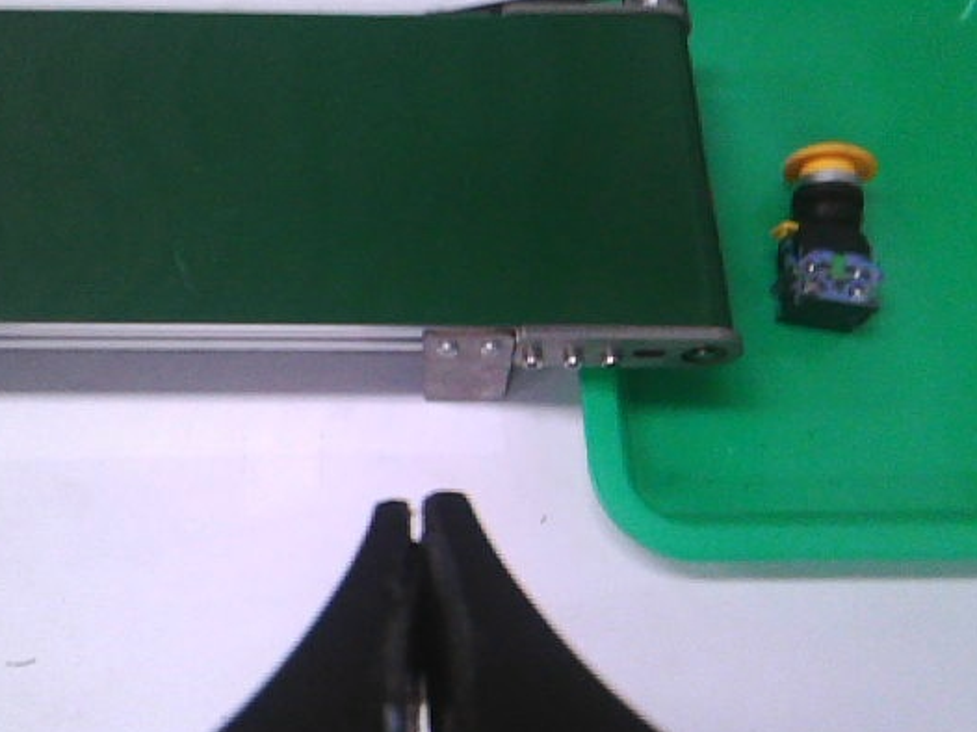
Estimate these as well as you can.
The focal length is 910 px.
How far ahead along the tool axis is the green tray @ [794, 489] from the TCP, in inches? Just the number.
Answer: 8.5
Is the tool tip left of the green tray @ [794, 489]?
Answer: Yep
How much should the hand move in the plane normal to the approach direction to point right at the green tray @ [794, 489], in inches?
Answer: 5.6 to the right, 4.6 down
